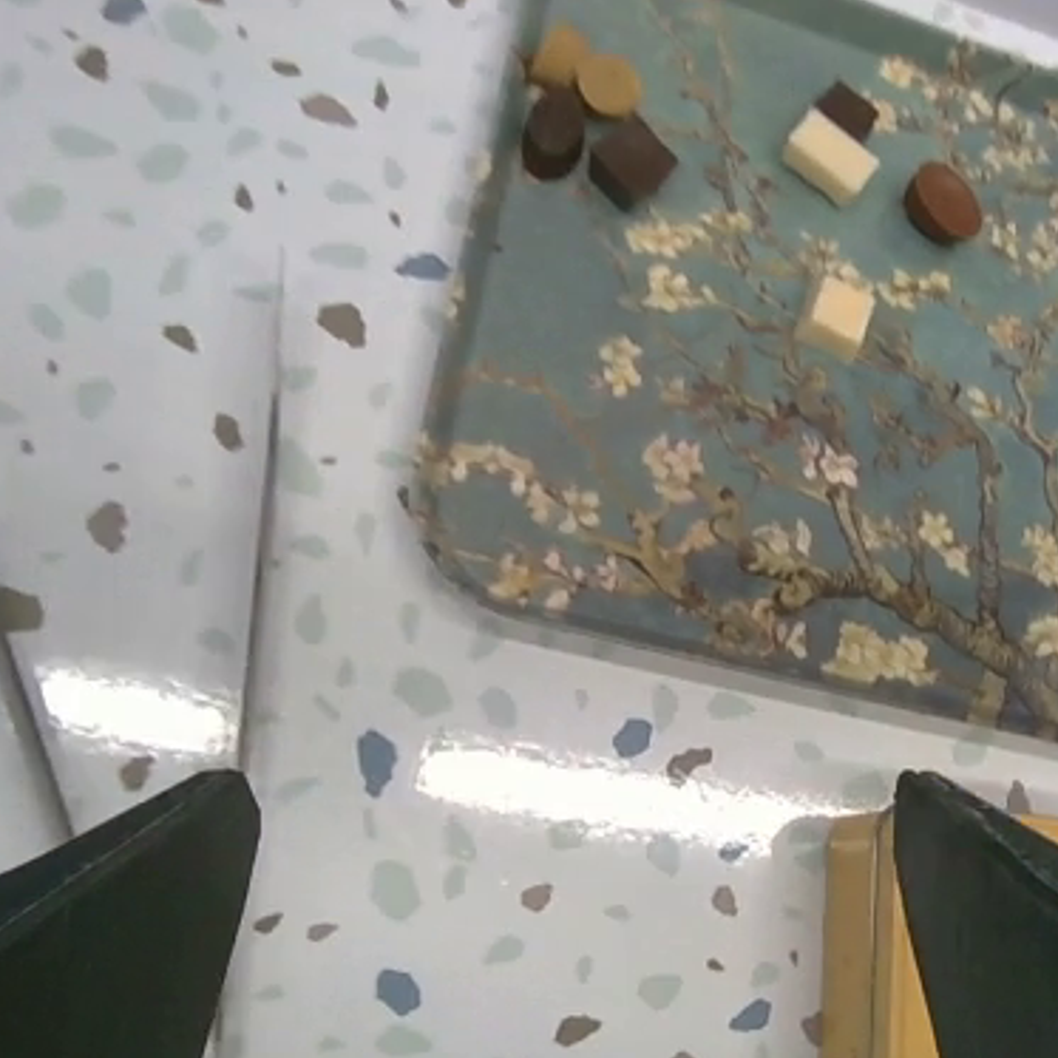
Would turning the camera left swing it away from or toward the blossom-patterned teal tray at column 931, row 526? away from
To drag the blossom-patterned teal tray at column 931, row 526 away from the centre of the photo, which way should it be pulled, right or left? right
